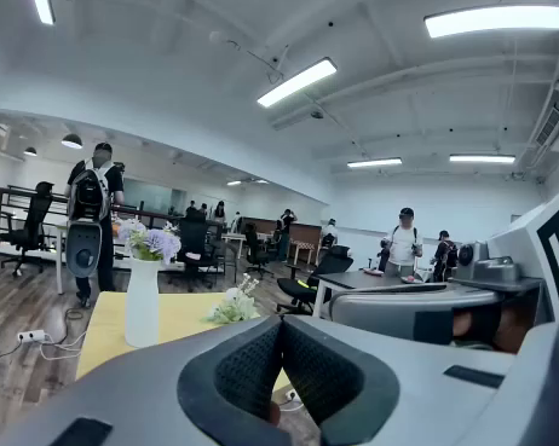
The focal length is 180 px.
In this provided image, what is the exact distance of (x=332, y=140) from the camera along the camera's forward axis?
4.481m

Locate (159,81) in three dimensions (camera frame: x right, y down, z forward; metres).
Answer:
(-2.197, -2.605, 2.516)

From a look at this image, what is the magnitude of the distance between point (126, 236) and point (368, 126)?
4558 millimetres

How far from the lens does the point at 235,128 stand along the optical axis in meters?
3.716

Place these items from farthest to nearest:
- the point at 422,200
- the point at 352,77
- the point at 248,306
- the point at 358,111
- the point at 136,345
the point at 422,200 → the point at 358,111 → the point at 352,77 → the point at 248,306 → the point at 136,345

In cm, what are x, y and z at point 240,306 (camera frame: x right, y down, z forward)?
(-15.0, 31.9, 65.5)

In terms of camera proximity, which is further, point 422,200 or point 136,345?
point 422,200

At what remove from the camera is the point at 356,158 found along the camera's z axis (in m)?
4.943

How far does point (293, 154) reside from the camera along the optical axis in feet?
16.106

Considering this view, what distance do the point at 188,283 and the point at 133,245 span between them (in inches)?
106.55

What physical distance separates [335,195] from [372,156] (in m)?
1.753

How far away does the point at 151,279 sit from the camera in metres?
0.419

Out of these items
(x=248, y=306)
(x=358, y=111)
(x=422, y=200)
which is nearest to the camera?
(x=248, y=306)

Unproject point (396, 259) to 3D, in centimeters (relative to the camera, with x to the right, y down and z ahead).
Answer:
(161.7, 50.0, 227.1)

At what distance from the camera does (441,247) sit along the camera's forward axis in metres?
2.980

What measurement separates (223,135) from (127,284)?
3216 mm

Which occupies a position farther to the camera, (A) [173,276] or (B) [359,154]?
(B) [359,154]

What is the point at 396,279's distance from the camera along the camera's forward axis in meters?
1.941

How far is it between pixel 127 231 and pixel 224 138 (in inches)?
148.10

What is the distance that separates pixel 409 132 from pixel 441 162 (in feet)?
4.896

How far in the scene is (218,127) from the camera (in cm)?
346.5

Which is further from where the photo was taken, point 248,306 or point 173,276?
point 173,276

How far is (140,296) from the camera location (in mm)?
392
